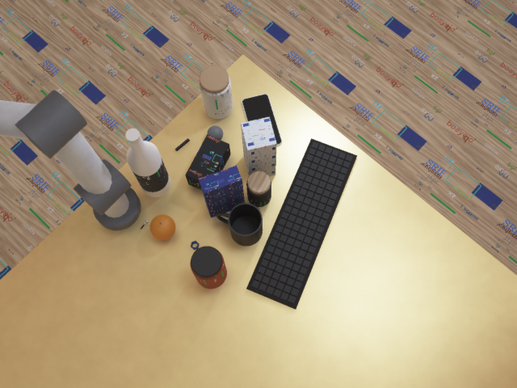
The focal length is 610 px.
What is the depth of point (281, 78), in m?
2.516
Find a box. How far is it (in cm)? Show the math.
Position in the image: (208, 160)
Edges: (195, 187), (221, 140)
Span in the image = sqrt((221 - 195)**2 + (187 - 140)**2) = 54 px
Actual span ~ 13.6 cm
Distance = focal length * actual span / span in the image = 610 * 13.6 / 54 = 153.6 cm
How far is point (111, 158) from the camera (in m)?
2.409
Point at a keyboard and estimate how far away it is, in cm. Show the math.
Position in the image: (302, 224)
Edges: (271, 298), (332, 146)
Span in the image = sqrt((332 - 271)**2 + (298 - 146)**2) = 164 px
Actual span ~ 43.0 cm
Distance = focal length * actual span / span in the image = 610 * 43.0 / 164 = 159.9 cm
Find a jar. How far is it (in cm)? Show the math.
Position in the image: (258, 188)
Edges: (247, 189), (271, 189)
Span in the image = 271 - 247 = 24 px
Actual span ~ 5.6 cm
Distance = focal length * actual span / span in the image = 610 * 5.6 / 24 = 142.3 cm
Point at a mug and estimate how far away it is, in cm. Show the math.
Position in the image: (244, 223)
Edges: (233, 207), (258, 240)
Span in the image = sqrt((258 - 233)**2 + (240 - 207)**2) = 41 px
Actual span ~ 10.1 cm
Distance = focal length * actual span / span in the image = 610 * 10.1 / 41 = 150.3 cm
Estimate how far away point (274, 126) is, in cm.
164.6
